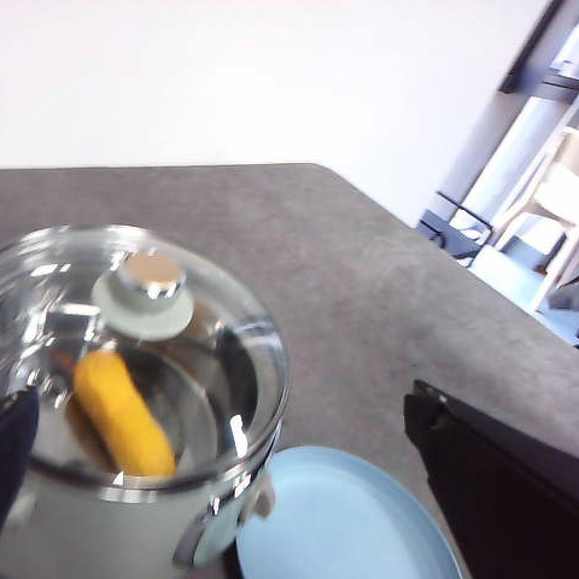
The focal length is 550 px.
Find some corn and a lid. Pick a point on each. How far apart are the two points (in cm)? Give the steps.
Corn: pixel (110, 398), depth ≈ 41.9 cm
Lid: pixel (66, 292), depth ≈ 43.8 cm
Offset in the image plane ≈ 9.0 cm
Depth offset = 43.8 − 41.9 = 1.9 cm
Distance = √(offset in the image plane² + depth offset²) = √(9.0² + 1.9²) = 9.2 cm
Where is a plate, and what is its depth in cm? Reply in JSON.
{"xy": [343, 519], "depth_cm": 48.3}
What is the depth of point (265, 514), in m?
0.380
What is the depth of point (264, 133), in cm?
107.4
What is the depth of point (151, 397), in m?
0.487
